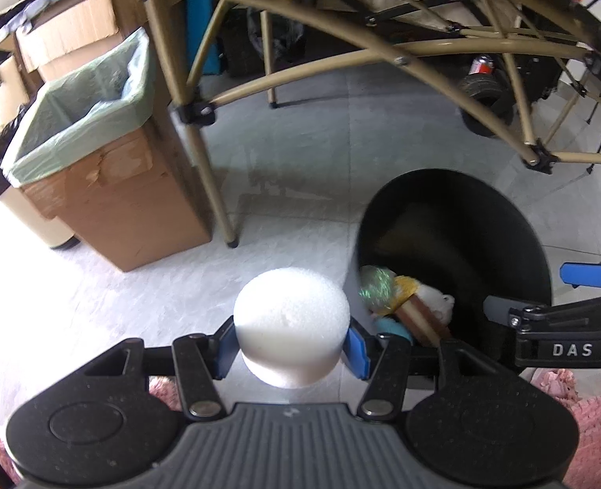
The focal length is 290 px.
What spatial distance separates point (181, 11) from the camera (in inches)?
24.19

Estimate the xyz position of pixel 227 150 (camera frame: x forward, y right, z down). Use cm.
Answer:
(67.0, -17.5, -22.6)

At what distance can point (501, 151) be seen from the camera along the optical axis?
0.687 metres

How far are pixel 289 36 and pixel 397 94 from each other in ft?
1.243

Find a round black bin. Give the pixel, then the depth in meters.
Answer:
(453,223), 0.342 meters

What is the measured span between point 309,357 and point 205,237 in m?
0.458

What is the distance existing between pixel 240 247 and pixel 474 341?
0.432 meters

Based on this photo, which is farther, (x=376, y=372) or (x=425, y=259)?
(x=425, y=259)

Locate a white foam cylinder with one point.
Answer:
(291, 322)

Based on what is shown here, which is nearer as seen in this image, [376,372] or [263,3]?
[376,372]

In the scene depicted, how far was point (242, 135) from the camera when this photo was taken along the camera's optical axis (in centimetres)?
69.5

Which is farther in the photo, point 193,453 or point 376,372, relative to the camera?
point 376,372

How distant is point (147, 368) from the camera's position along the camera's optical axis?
0.251 ft

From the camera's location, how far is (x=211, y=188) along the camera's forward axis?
395 mm

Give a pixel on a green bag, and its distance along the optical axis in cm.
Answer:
(98, 116), 24.2 cm

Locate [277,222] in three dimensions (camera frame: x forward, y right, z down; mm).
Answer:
(577, -45, -44)

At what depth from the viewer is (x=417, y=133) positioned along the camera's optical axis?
70.1 cm

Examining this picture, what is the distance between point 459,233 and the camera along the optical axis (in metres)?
0.350

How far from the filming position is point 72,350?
447 mm

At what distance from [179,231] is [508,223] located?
50.0 cm
